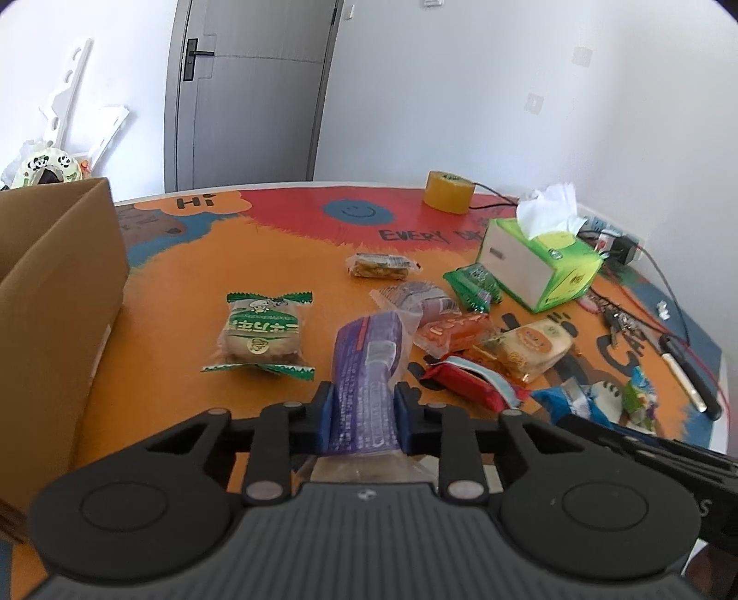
If I'm looking through this camera, how far away is the red packet seen at [471, 379], in m? 0.200 m.
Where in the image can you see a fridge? Not found.
